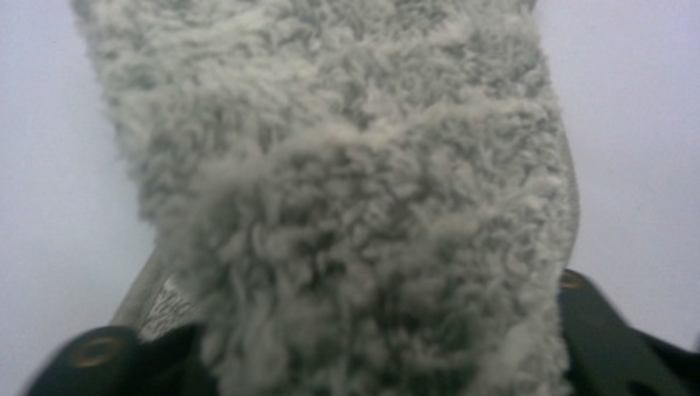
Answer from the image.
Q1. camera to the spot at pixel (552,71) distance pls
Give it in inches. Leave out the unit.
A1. 5.5

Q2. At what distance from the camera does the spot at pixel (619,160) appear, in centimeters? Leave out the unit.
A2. 12.7

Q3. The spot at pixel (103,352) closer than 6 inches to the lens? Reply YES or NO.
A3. YES

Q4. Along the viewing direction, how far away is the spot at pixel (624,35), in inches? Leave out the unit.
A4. 5.8

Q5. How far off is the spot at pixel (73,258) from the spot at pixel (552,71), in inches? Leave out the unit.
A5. 7.2

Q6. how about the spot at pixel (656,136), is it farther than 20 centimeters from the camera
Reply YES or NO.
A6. NO

